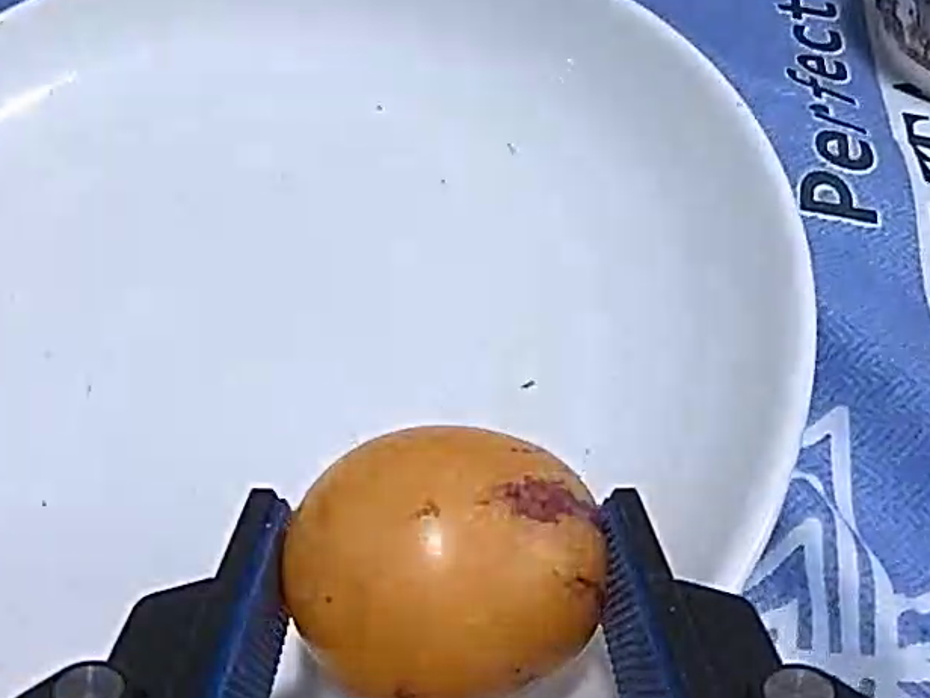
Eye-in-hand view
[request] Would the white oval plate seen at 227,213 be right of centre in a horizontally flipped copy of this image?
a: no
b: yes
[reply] b: yes
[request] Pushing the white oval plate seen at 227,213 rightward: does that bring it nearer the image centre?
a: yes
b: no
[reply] a: yes
